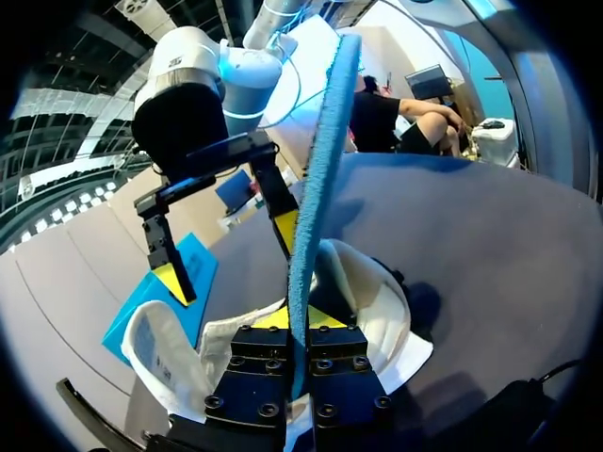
range to pixel (273, 244) (mm)	479
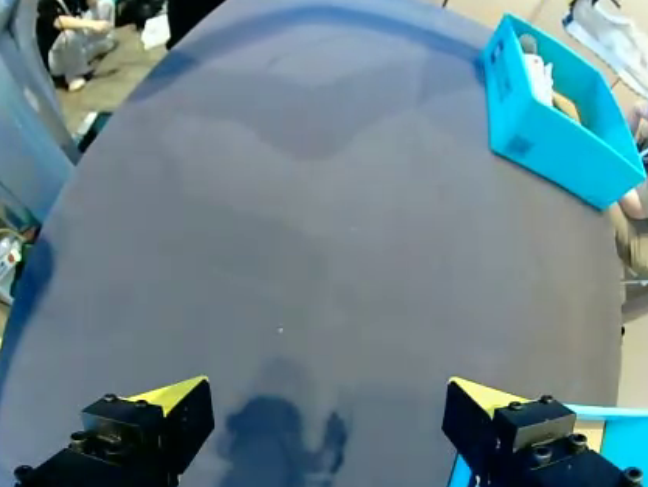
range to pixel (411, 274) (mm)	395
